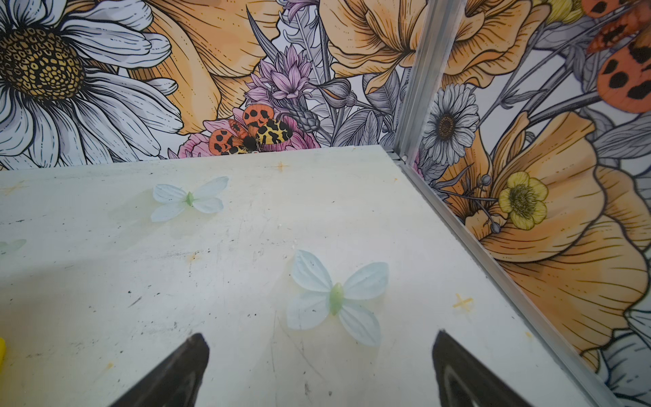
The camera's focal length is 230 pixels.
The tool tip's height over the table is 10.7 centimeters.
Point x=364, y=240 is 0.0 centimeters above the table.
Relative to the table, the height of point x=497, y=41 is 17.4 centimeters.
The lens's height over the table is 20.7 centimeters.
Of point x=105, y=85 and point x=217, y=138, point x=217, y=138 is lower.
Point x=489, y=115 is 10.1 centimeters above the table.
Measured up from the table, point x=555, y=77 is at 15.6 centimeters.
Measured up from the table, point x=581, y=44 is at 18.3 centimeters.
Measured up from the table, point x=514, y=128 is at 10.1 centimeters.
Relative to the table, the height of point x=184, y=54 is 14.2 centimeters.
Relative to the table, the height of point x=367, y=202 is 0.0 centimeters.
